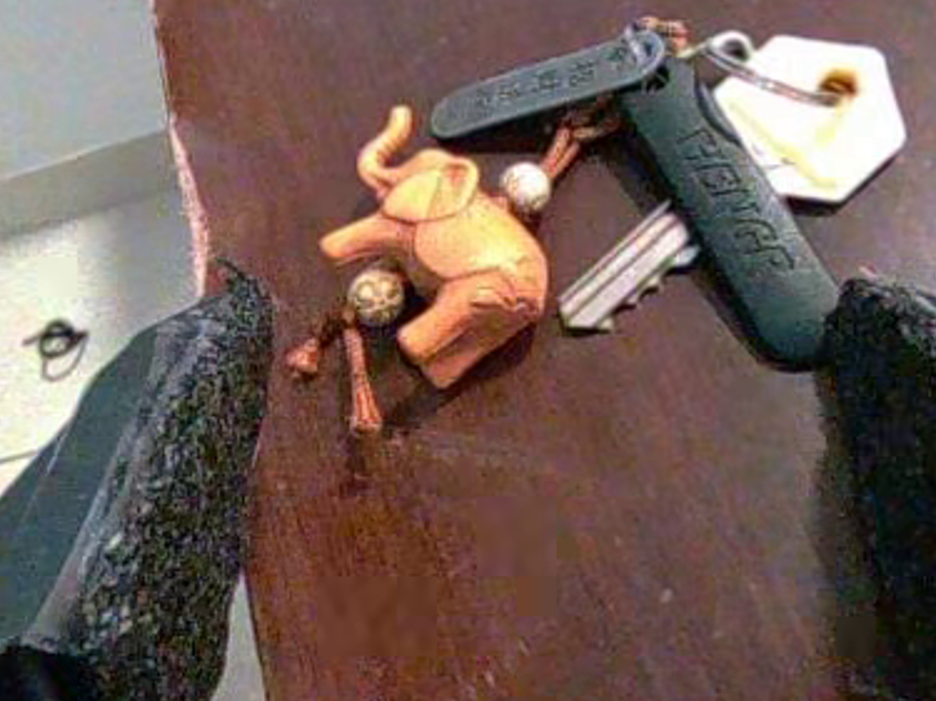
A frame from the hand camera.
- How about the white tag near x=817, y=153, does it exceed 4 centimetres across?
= No
